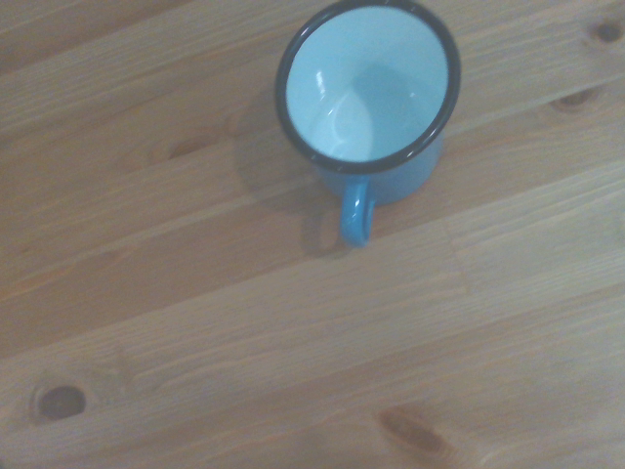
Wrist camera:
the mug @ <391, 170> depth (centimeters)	29.4
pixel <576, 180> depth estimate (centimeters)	34.4
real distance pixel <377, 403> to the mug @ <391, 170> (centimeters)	13.7
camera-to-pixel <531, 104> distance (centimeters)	35.7
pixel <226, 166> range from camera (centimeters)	38.7
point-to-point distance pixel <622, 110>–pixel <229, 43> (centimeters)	25.1
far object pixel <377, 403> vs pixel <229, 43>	pixel <229, 43>
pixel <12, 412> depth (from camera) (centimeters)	37.9
